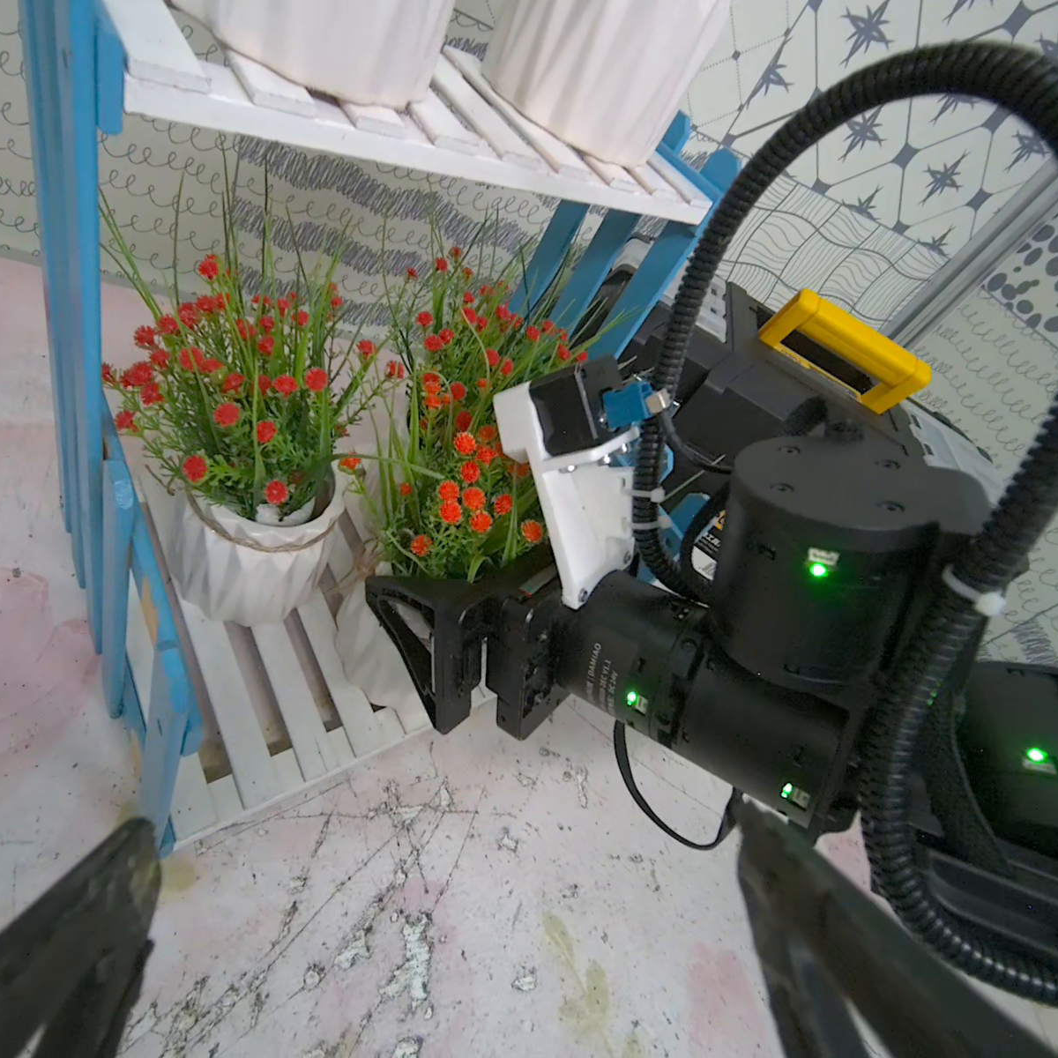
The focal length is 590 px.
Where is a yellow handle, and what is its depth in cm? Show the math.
Position in the image: (898, 372)
Opposite edges: (779, 310), (911, 394)
Apparent span = sqrt((911 - 779)^2 + (394 - 310)^2) = 156 px
True span ≈ 12.6 cm
Depth = focal length * true span / apparent span = 590 * 12.6 / 156 = 47.7 cm
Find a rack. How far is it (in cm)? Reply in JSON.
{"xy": [111, 60], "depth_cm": 14.2}
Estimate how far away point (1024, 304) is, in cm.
65.9
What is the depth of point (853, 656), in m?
0.164
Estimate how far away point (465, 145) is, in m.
0.207
